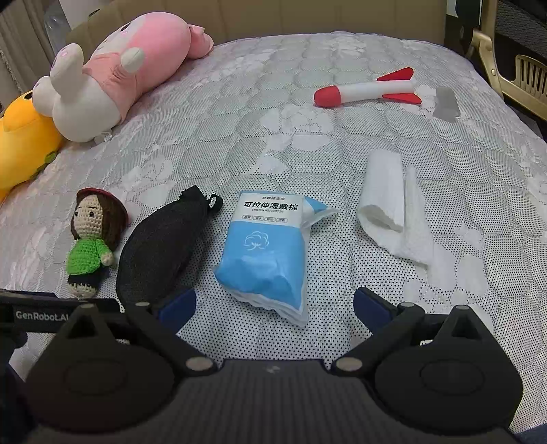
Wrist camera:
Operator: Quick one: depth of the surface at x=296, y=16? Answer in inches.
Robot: 22
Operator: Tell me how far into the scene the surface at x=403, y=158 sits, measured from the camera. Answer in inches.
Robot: 10
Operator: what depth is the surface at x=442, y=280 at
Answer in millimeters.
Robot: 184
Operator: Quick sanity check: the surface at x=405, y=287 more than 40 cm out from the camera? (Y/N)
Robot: N
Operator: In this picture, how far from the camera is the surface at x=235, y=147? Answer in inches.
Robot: 12
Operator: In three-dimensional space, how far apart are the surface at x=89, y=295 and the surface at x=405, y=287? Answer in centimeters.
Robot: 31
